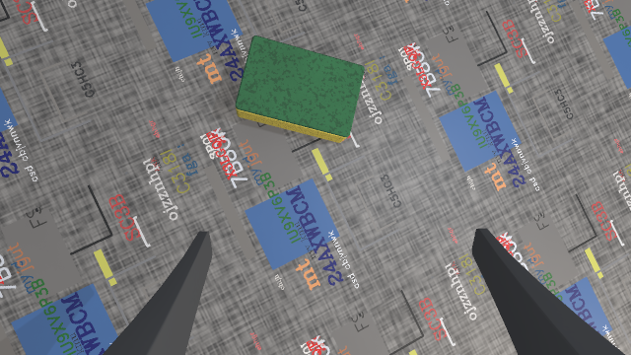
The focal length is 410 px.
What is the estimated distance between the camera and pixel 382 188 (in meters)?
0.371

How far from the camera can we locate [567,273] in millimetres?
391

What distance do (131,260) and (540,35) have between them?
1.423 ft

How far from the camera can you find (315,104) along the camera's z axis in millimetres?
334

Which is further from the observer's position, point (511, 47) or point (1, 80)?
point (511, 47)

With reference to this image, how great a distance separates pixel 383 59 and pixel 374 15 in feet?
0.141

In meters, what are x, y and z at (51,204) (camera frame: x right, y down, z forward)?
(-0.212, 0.022, 0.331)

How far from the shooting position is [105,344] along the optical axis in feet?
1.078

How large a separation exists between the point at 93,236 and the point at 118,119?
98mm

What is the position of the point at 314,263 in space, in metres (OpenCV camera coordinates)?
(-0.001, 0.075, 0.357)

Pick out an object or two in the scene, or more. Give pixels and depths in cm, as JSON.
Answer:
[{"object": "sponge", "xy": [299, 90], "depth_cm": 33.3}]

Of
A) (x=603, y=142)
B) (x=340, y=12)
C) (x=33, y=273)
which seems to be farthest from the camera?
(x=603, y=142)

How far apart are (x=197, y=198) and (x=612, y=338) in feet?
1.340

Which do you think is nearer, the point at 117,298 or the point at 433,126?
the point at 117,298

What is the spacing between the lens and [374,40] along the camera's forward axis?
1.253ft

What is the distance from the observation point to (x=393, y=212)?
0.371 m

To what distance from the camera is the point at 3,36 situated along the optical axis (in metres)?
0.336

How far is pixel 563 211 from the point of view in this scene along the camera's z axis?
0.395 meters
